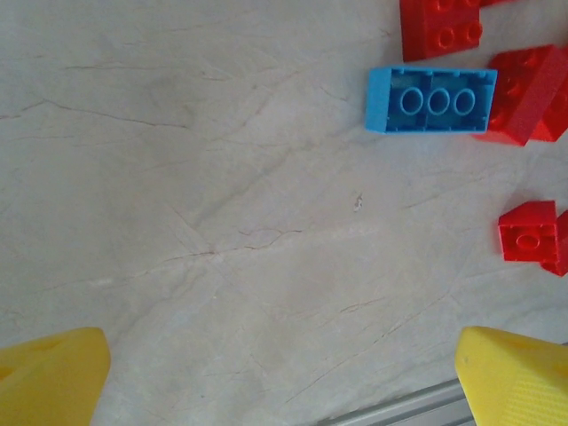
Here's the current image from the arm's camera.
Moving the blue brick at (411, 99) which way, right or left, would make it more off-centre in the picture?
right
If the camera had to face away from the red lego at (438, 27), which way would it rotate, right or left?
left
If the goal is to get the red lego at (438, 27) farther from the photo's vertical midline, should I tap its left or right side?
left
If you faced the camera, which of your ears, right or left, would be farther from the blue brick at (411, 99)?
right
